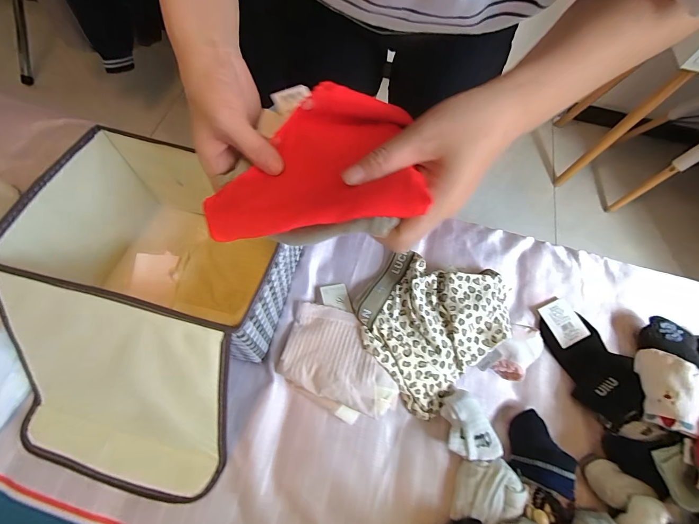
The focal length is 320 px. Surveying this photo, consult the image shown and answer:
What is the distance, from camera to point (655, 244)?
1.14 meters

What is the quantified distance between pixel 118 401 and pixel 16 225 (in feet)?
0.69

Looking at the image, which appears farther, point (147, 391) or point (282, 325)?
point (282, 325)

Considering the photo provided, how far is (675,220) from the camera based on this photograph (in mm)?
1126

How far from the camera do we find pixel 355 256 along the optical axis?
50.0 cm

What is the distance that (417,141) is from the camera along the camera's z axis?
0.20 metres

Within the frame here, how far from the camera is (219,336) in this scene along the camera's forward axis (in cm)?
29.3

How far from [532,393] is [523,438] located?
0.06 metres

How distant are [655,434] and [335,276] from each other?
0.43 metres

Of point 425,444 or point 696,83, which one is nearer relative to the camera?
point 425,444

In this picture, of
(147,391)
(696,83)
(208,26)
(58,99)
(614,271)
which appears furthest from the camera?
(58,99)

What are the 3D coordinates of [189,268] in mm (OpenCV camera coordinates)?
(-201, 8, 397)

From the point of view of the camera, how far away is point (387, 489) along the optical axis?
38.1 centimetres

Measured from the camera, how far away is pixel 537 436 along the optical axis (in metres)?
0.39

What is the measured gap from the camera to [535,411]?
1.343 ft

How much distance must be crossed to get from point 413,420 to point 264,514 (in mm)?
204

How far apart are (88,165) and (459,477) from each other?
1.874ft

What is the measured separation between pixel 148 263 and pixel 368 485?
1.238ft

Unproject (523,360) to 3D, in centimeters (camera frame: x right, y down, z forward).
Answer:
(23.1, 13.1, 42.3)

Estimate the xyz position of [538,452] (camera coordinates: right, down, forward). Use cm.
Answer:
(22.6, 22.8, 38.1)

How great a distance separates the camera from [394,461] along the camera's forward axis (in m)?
0.39

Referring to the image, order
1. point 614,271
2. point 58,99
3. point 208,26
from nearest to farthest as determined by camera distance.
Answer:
point 208,26 < point 614,271 < point 58,99

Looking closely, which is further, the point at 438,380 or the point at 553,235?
the point at 553,235
